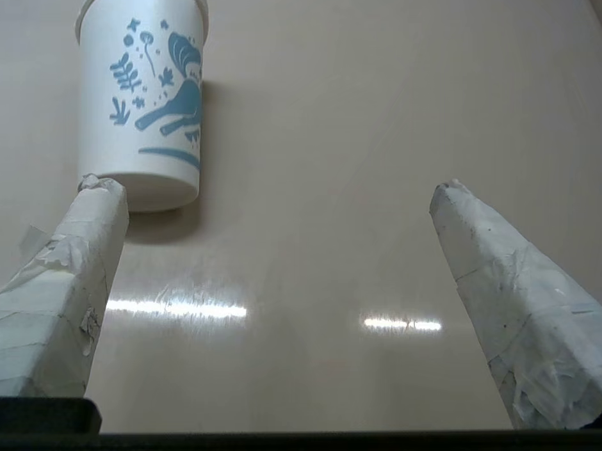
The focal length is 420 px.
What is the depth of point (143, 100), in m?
0.178
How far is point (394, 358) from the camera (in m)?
0.182
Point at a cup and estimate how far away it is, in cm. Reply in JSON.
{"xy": [141, 27], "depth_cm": 18.3}
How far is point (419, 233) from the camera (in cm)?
20.9
